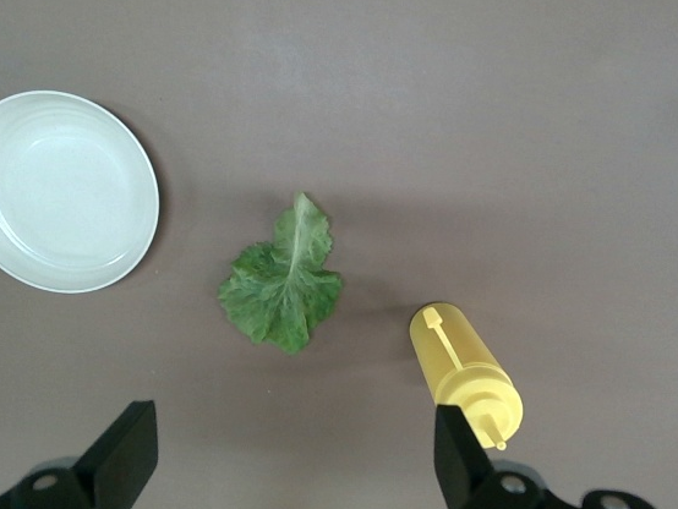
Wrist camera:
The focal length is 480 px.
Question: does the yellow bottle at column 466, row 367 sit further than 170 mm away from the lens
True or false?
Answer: true

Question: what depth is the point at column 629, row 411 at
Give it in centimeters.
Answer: 54.9 cm

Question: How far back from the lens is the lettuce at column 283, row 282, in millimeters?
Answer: 484 mm

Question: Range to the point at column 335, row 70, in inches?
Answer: 17.7 in

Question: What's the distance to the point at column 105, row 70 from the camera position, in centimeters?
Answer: 44.6 cm

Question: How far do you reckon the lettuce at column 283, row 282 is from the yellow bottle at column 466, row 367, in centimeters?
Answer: 20.2 cm

